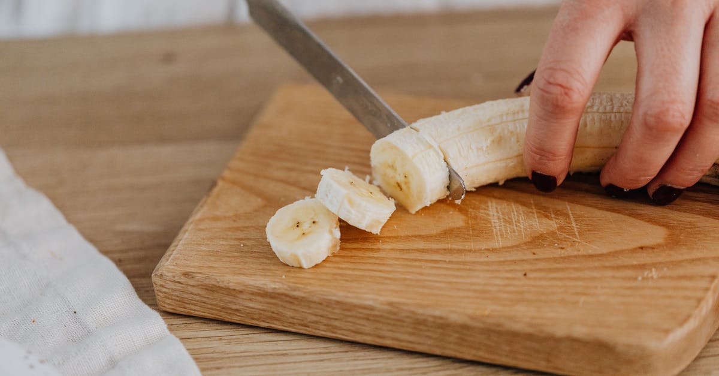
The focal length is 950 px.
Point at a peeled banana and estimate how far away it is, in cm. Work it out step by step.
Pixel: (503, 140)
Edges: (374, 164), (628, 121)
Size in the image = sqrt((628 - 374)^2 + (164 - 121)^2) = 258 px
Real size: about 10.2 cm
Depth = focal length * real size / size in the image = 950 * 10.2 / 258 = 37.6 cm
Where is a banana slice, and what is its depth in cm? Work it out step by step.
Pixel: (410, 168)
Edges: (381, 138), (438, 199)
Size in the image = sqrt((438 - 381)^2 + (199 - 138)^2) = 83 px
Real size: about 3.2 cm
Depth = focal length * real size / size in the image = 950 * 3.2 / 83 = 36.6 cm
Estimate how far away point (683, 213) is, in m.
0.36
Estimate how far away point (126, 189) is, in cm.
42.7
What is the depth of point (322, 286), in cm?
33.4
